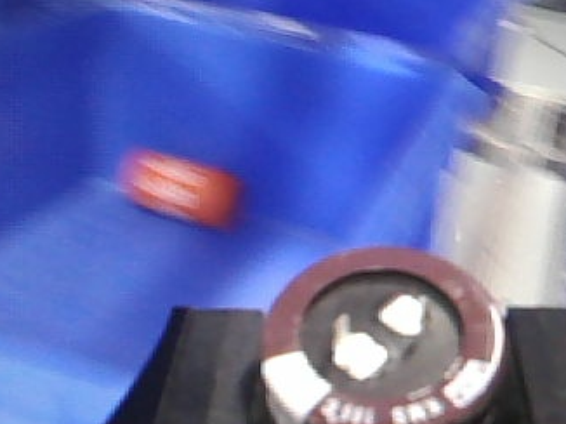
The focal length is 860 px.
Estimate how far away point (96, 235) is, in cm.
63.1
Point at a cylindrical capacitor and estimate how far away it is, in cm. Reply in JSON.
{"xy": [381, 337], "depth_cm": 9.8}
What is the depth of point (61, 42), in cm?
61.0
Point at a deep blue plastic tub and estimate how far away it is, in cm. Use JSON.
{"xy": [436, 4], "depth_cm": 98.0}
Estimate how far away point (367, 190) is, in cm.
64.7
